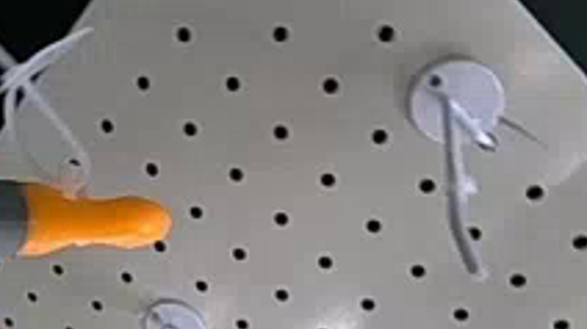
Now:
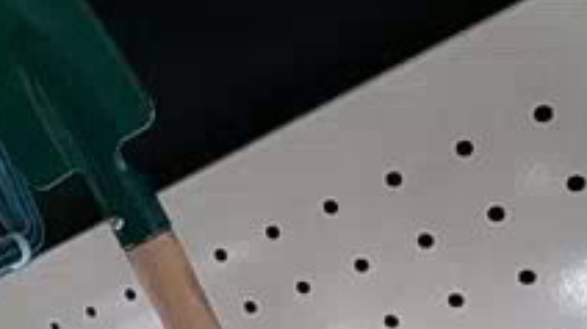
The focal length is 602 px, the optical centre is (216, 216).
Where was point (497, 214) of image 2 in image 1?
[191, 130]
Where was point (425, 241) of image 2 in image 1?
[154, 171]
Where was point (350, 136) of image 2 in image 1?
[61, 103]
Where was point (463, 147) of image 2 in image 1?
[145, 83]
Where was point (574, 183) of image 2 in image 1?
[234, 85]
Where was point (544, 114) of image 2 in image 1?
[185, 36]
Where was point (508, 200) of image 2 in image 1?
[192, 116]
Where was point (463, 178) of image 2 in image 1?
[153, 108]
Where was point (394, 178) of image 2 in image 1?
[109, 126]
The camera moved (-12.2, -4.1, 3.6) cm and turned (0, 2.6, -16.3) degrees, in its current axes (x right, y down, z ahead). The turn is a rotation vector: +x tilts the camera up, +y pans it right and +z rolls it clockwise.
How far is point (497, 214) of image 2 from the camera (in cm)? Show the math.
Same point in image 1: (191, 130)
Lens distortion: small
Corrected for the turn = (191, 130) rotated by (0, -2.6, 16.3) degrees = (189, 122)
Parallax in x = 189 - 497 = -308 px
Pixels from centre = 189 - 216 = -27 px
Depth = (focal length · move right - pixels from centre · move ahead) / parallax = (602 · (-12.2) - (-27) · 3.6) / (-308) = (-7344.4 - (-97.2)) / (-308) = -7247.2 / (-308) = 23.5 cm
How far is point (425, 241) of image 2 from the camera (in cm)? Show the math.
Same point in image 1: (154, 171)
Lens distortion: small
Corrected for the turn = (154, 171) rotated by (0, -2.6, 16.3) degrees = (142, 151)
Parallax in x = 142 - 425 = -283 px
Pixels from centre = 142 - 216 = -74 px
Depth = (focal length · move right - pixels from centre · move ahead) / parallax = (602 · (-12.2) - (-74) · 3.6) / (-283) = (-7344.4 - (-266.4)) / (-283) = -7078 / (-283) = 25.0 cm
